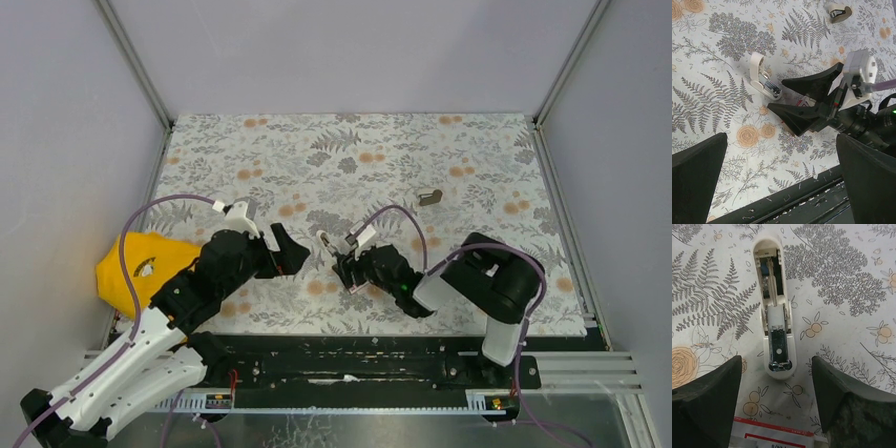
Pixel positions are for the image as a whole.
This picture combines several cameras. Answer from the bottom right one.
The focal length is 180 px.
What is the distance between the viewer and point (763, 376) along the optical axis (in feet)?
0.516

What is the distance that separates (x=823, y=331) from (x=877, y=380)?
0.060m

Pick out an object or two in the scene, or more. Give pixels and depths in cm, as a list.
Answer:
- small white stapler (774, 313): 15.4 cm

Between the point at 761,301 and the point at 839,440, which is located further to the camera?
the point at 761,301

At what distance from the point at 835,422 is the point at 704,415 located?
2.45 inches

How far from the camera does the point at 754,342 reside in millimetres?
168

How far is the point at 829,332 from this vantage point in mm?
167

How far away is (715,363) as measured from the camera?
0.537ft

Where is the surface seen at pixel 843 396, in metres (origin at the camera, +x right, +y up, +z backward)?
(0.026, -0.026, -0.079)

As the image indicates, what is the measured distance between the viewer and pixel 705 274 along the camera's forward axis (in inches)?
7.81

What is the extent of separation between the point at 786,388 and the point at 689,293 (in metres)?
0.142

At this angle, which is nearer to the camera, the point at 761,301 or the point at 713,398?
the point at 713,398

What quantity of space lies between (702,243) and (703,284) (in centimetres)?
6.0

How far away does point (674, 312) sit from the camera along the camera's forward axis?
18.4 cm

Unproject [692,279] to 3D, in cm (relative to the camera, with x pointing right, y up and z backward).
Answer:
(-10.1, 6.3, -19.7)

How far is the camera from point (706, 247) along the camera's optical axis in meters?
0.212

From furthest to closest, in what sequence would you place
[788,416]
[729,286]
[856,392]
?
[729,286] → [788,416] → [856,392]

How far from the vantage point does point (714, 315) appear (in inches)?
7.10
